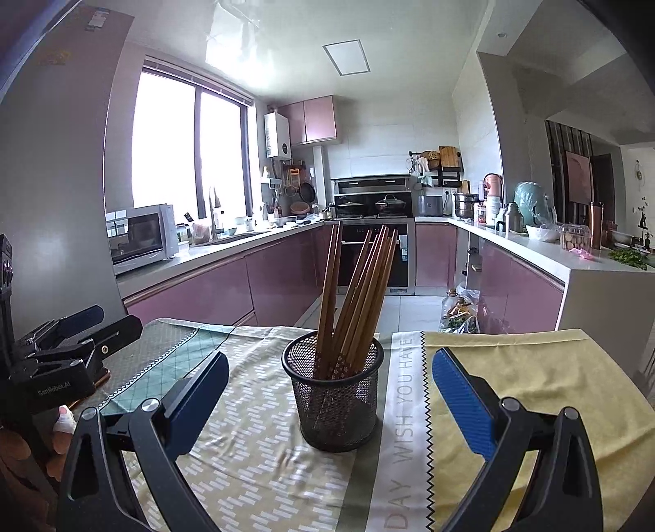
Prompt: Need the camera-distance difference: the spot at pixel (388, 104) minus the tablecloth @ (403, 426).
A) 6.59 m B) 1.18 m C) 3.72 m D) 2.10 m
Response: D) 2.10 m

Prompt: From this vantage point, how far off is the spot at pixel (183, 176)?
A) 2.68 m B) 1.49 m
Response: B) 1.49 m

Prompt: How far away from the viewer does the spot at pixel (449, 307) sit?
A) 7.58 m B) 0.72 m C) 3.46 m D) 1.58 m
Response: D) 1.58 m

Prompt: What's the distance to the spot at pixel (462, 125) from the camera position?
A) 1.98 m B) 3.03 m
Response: A) 1.98 m

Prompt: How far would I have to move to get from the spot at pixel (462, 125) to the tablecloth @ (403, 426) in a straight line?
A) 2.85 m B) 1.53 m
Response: A) 2.85 m

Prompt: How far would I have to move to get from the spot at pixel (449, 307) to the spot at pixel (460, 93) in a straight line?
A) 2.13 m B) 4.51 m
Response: A) 2.13 m

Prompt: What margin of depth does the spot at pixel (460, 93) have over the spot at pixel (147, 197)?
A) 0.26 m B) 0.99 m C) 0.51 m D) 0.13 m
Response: C) 0.51 m

